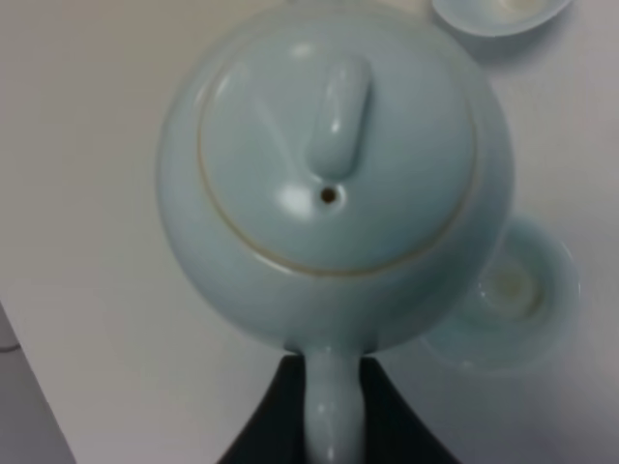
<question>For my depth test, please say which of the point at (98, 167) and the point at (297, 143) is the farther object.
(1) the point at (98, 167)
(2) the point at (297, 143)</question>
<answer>1</answer>
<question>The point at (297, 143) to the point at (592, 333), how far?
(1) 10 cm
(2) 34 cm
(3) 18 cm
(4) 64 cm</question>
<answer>3</answer>
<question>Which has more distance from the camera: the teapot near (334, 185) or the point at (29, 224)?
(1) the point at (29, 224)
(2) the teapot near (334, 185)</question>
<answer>1</answer>
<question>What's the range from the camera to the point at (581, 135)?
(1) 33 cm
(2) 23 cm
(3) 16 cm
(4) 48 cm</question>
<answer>2</answer>
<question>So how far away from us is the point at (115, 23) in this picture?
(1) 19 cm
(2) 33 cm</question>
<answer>2</answer>
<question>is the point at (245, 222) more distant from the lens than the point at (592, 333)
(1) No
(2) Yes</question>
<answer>1</answer>
